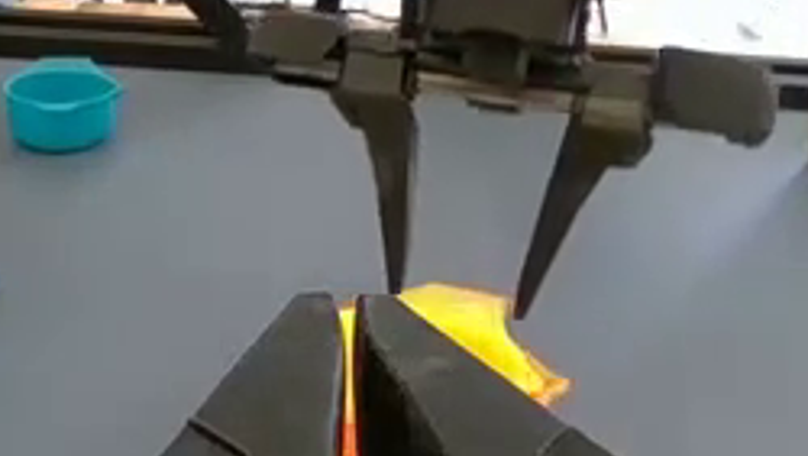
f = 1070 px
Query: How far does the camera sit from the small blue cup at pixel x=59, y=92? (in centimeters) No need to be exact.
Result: About 66 cm from the camera.
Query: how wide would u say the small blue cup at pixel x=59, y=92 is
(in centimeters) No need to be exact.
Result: My estimate is 6 cm.
